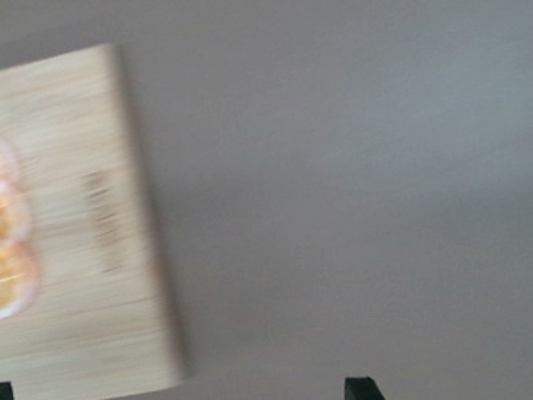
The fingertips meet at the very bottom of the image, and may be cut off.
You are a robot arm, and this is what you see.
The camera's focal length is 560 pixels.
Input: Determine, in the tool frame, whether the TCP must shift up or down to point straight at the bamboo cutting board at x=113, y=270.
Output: You'd move down.
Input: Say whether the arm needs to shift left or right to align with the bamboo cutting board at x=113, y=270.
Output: From what I can see, left.
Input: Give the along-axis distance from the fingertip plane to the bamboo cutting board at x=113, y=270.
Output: The bamboo cutting board at x=113, y=270 is 22.2 cm ahead.
